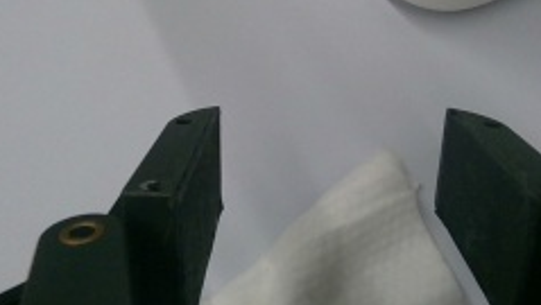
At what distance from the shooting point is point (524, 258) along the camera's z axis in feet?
0.233

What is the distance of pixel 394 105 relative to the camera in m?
0.179

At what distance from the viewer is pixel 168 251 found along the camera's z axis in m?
0.075

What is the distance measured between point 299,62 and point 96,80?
3.36 inches

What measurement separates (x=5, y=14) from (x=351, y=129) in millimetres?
173

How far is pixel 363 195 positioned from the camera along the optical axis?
16.6 centimetres

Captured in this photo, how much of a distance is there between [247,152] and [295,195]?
2.4cm

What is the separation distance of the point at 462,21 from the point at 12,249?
18.9 cm

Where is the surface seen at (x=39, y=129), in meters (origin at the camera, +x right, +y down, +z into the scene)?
(-0.092, -0.009, 0.198)

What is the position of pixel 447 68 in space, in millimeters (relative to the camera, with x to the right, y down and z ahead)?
(67, -32, 182)

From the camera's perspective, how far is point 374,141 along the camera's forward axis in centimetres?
17.4

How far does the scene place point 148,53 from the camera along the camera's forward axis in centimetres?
20.7

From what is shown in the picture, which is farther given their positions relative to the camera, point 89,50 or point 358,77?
point 89,50

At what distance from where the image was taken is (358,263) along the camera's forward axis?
15.6 centimetres

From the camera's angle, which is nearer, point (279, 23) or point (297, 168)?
point (297, 168)

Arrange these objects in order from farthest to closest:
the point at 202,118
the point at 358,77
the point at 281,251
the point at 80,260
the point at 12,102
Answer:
the point at 12,102
the point at 358,77
the point at 281,251
the point at 202,118
the point at 80,260

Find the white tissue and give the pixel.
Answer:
(347, 290)

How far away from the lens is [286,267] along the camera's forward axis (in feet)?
0.505
